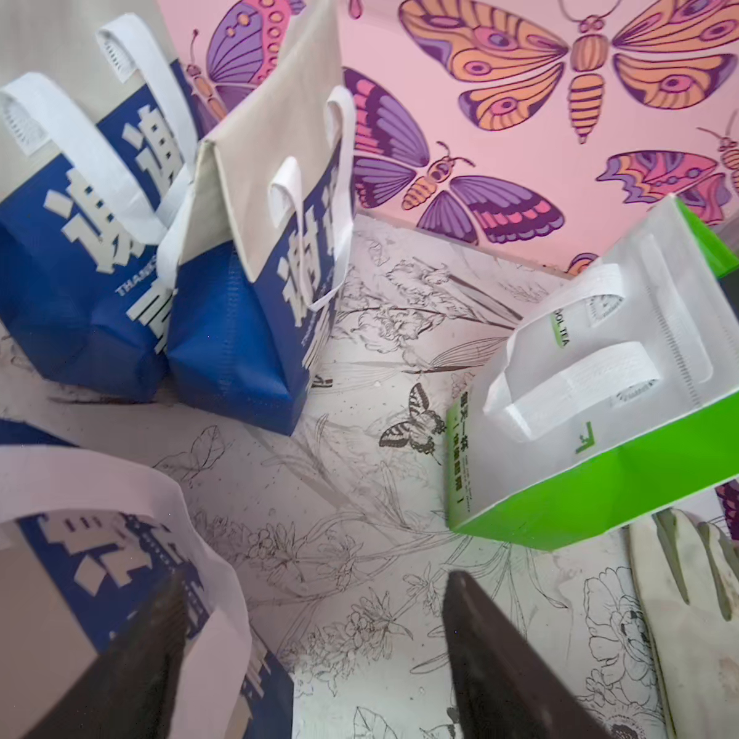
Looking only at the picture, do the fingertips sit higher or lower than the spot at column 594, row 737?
The fingertips are higher in the picture.

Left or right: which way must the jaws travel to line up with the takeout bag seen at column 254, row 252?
The answer is left.

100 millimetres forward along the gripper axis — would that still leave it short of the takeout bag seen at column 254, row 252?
Yep

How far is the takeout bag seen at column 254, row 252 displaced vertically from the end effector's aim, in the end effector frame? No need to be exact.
34 millimetres up in the tool frame.

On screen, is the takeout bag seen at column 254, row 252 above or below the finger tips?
The takeout bag seen at column 254, row 252 appears above the finger tips in the camera image.

